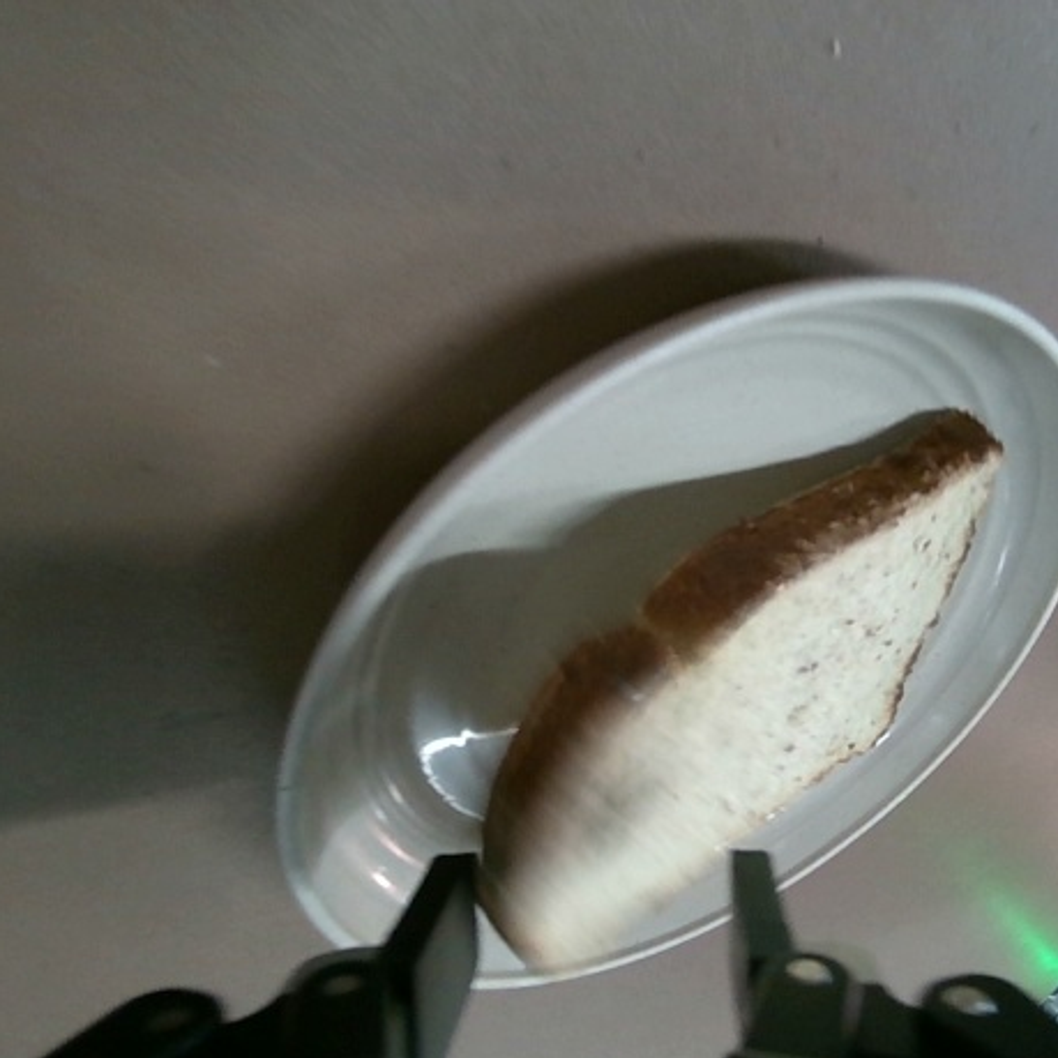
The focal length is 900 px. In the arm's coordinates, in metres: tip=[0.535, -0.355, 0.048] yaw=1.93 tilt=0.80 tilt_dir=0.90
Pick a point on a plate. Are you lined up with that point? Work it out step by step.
Plate: pixel (611, 473)
Spot straight below the gripper: (583, 856)
Offset right in the picture: about 0.028 m
Offset up in the picture: about 0.055 m
Picture right, in the arm's axes = (cos(yaw), sin(yaw)) = (cos(1.93), sin(1.93)) = (-0.352, 0.936)
Picture up, in the arm's axes = (-sin(yaw), cos(yaw)) = (-0.936, -0.352)
Move = offset right * picture right + offset up * picture up = 0.028 * (-0.352, 0.936) + 0.055 * (-0.936, -0.352) = (-0.061, 0.007) m
Target = tip + move = (0.535, -0.355) + (-0.061, 0.007) = (0.474, -0.348) m
Length of the move = sqrt((-0.061)^2 + 0.007^2) = 0.061 m
Lined up (within 0.02 m)? 0.061 >= 0.02, so no
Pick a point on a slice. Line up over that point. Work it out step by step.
Slice: pixel (771, 669)
Spot straight below the gripper: (583, 856)
Offset right in the picture: about 0.044 m
Offset up in the picture: about 0.022 m
Picture right, in the arm's axes = (cos(yaw), sin(yaw)) = (cos(1.93), sin(1.93)) = (-0.352, 0.936)
Picture up, in the arm's axes = (-sin(yaw), cos(yaw)) = (-0.936, -0.352)
Move = offset right * picture right + offset up * picture up = 0.044 * (-0.352, 0.936) + 0.022 * (-0.936, -0.352) = (-0.036, 0.033) m
Target = tip + move = (0.535, -0.355) + (-0.036, 0.033) = (0.499, -0.322) m
Length of the move = sqrt((-0.036)^2 + 0.033^2) = 0.049 m
Lined up already (within 0.02 m)? 0.049 >= 0.02, so no
